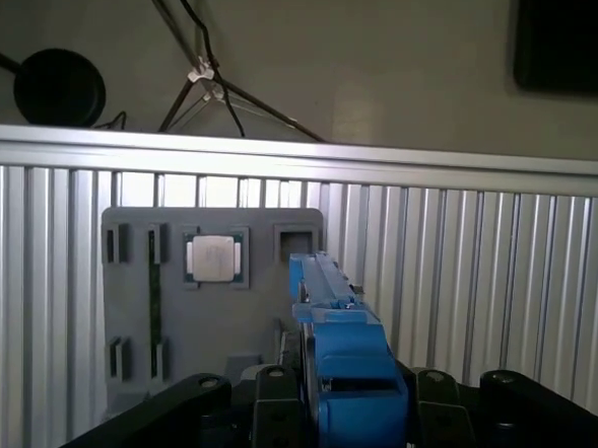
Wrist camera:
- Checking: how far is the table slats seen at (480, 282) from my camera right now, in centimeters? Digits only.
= 41.2
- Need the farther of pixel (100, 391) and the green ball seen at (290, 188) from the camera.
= green ball not visible
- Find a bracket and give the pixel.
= (353, 372)
